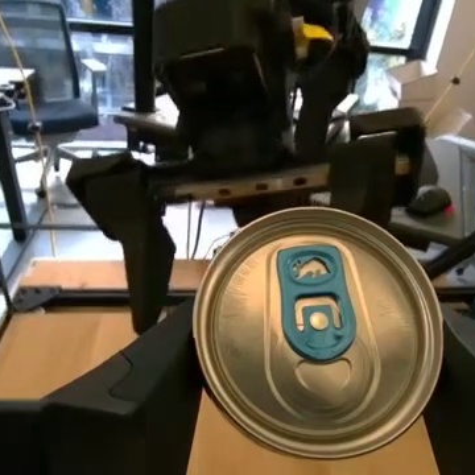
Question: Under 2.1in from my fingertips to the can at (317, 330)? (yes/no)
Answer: yes

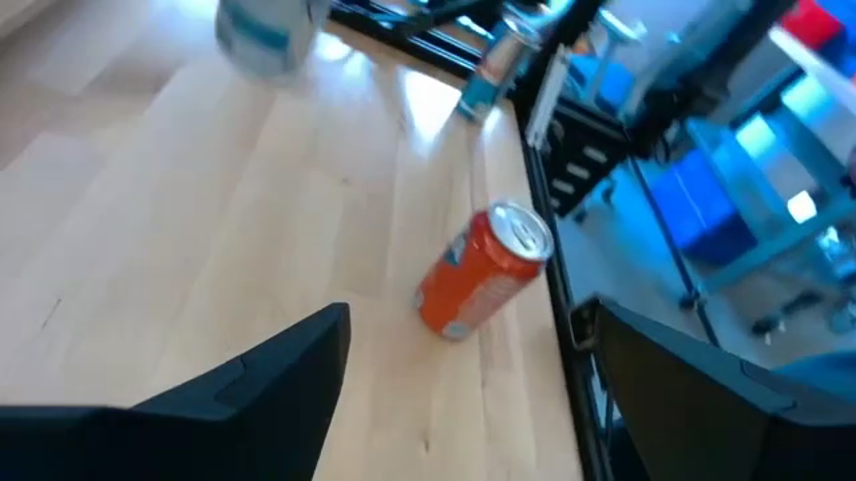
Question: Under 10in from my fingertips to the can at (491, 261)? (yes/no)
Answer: yes

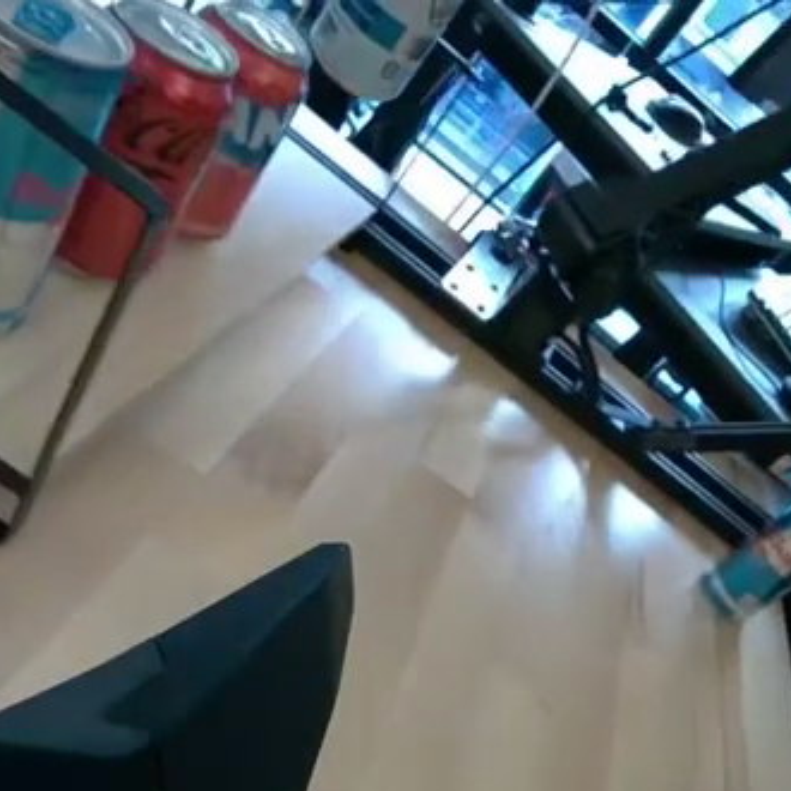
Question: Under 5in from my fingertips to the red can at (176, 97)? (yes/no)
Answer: no

